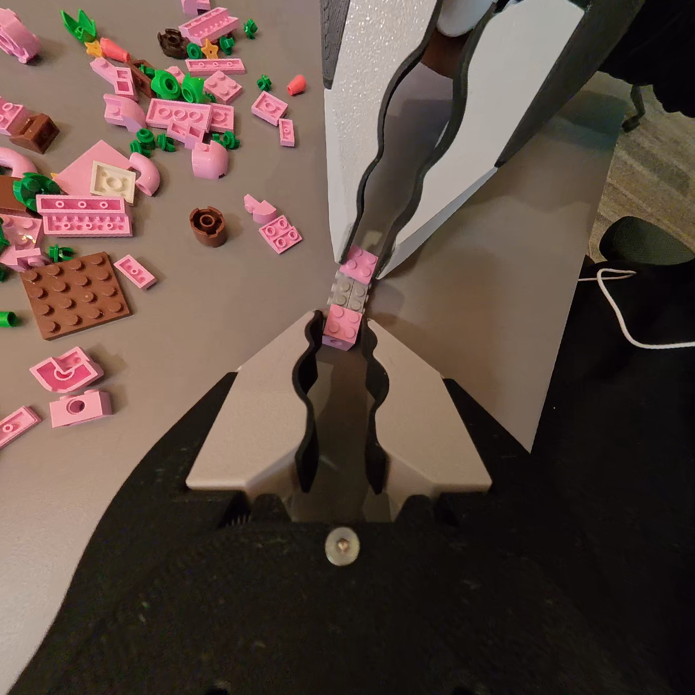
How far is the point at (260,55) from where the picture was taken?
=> 18.6cm
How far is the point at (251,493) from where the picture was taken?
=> 6.3cm
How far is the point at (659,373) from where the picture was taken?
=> 15.9cm
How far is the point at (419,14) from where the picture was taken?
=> 8.6cm
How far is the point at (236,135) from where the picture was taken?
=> 16.8cm
